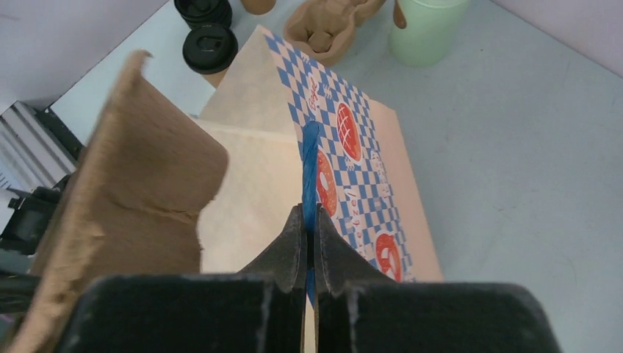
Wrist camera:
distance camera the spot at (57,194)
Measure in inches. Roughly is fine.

17 in

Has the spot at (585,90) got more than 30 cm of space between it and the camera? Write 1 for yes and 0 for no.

1

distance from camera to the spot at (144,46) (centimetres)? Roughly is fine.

62 cm

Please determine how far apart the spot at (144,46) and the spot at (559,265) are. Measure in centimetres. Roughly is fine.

81 cm

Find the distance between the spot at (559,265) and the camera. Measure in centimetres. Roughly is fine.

45 cm

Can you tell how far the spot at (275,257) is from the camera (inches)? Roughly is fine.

3 in

